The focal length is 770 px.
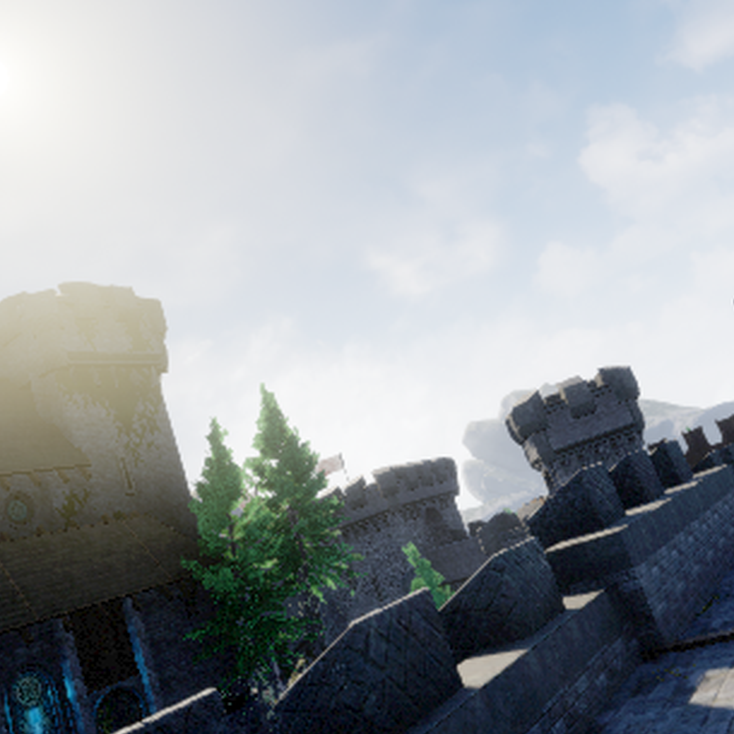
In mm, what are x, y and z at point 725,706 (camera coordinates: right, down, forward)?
(3551, 3381, 7806)

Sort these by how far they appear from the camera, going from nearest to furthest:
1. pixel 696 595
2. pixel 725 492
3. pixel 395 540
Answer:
1. pixel 696 595
2. pixel 725 492
3. pixel 395 540

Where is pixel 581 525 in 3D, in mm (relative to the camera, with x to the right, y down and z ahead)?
(3443, 2579, 12629)

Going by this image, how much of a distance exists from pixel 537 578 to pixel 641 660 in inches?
88.6

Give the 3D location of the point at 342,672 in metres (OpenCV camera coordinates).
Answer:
(-0.22, 2.64, 6.67)

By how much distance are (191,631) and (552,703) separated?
23107 millimetres

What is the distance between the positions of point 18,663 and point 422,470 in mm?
40223

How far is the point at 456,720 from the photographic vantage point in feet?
22.0

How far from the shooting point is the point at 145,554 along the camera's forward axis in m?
31.3

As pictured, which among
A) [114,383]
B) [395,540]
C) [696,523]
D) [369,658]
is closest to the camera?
[369,658]

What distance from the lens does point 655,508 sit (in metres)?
12.8

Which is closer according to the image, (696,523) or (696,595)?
(696,595)

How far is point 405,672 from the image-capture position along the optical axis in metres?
6.88

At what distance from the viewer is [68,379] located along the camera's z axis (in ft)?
115

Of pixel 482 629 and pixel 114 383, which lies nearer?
pixel 482 629

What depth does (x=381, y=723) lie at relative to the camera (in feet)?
21.2

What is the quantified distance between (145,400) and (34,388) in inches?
211

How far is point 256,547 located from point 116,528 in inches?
250

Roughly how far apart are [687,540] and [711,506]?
9.34 ft

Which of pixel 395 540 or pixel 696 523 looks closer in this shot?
pixel 696 523

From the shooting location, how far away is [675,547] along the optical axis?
1284cm

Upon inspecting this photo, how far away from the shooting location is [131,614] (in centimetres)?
2879

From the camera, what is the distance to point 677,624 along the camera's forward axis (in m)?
11.4
